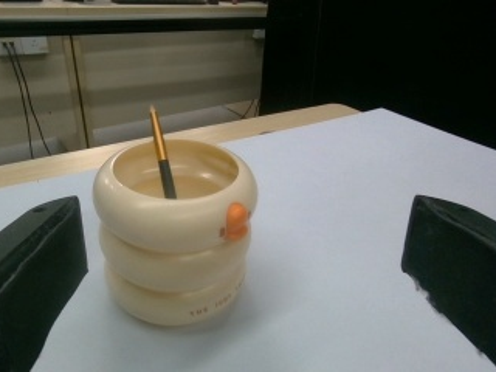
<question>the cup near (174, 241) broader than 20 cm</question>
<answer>No</answer>
